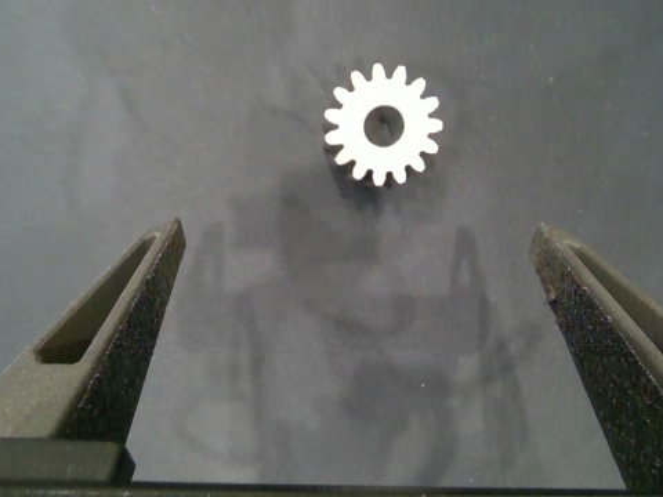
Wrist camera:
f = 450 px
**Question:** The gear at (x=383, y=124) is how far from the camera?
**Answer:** 177 mm.

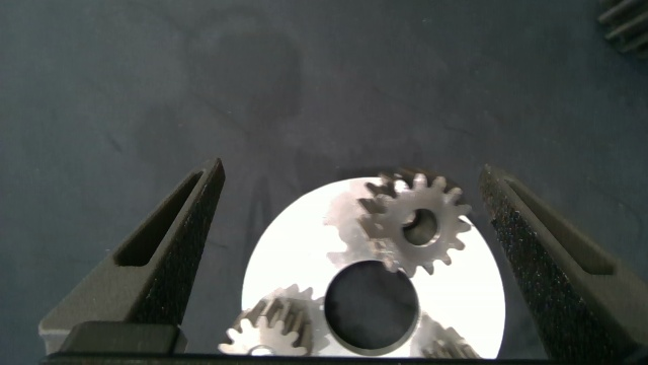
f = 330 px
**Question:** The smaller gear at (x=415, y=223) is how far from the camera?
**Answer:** 144 mm.

